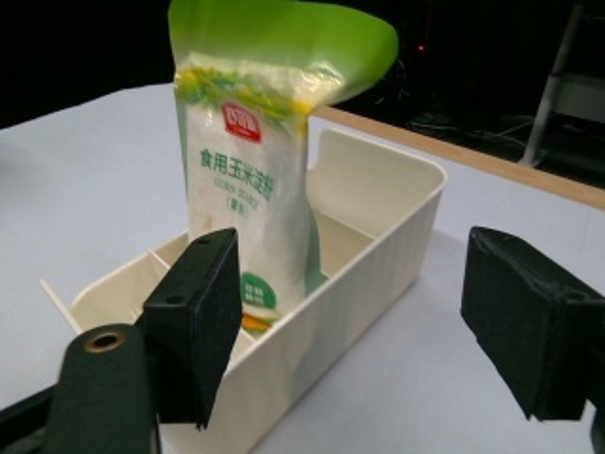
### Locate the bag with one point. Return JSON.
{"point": [261, 161]}

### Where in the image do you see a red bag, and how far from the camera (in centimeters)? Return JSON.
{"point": null, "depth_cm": null}

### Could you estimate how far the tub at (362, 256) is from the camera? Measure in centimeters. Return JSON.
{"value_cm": 21.8}

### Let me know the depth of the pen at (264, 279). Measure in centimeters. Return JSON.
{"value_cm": null}

